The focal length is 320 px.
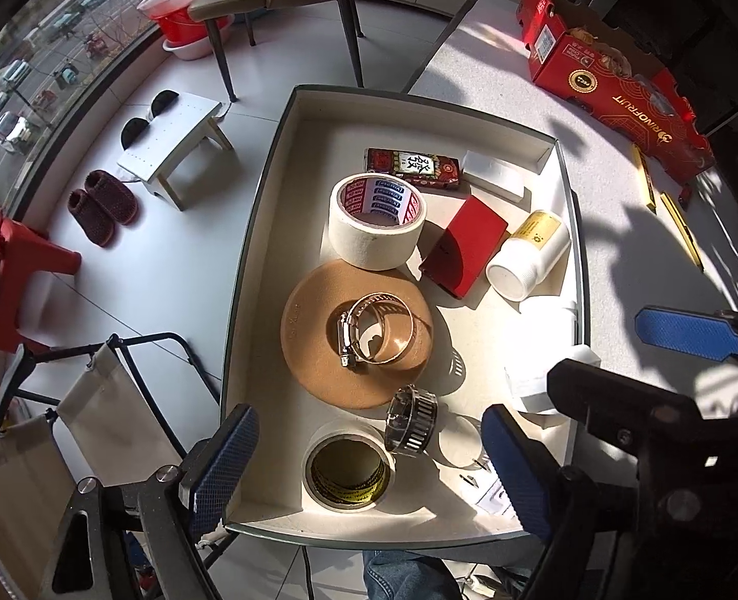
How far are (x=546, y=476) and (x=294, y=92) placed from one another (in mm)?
248

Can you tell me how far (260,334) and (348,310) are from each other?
0.056m

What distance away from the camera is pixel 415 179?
0.195 metres

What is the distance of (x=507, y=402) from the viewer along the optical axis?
181 mm

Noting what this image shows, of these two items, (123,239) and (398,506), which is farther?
(123,239)

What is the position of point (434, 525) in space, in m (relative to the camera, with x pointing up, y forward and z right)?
(-0.137, 0.154, 0.041)

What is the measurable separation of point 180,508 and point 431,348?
13.9cm

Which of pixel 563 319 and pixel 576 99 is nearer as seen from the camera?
pixel 563 319

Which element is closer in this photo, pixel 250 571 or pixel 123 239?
pixel 250 571

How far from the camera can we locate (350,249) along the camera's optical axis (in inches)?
6.30

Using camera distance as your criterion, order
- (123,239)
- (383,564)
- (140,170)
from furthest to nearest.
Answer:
(123,239), (140,170), (383,564)

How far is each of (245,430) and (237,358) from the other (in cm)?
6.8

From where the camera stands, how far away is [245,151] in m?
0.789

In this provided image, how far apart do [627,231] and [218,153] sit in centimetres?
96.4

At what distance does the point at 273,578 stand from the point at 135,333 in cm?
76.2

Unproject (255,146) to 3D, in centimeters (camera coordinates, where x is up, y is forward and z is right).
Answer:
(44.9, 79.4, -32.4)

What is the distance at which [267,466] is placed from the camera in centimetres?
16.1

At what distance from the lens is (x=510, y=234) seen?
20.2 centimetres

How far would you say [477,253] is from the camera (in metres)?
0.186

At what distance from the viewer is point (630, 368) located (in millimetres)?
200

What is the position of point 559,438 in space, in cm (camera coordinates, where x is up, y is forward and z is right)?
(-8.7, 16.2, 12.3)

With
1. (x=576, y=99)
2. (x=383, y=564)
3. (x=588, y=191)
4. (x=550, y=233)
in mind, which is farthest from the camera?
(x=383, y=564)

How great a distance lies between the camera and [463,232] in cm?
18.8
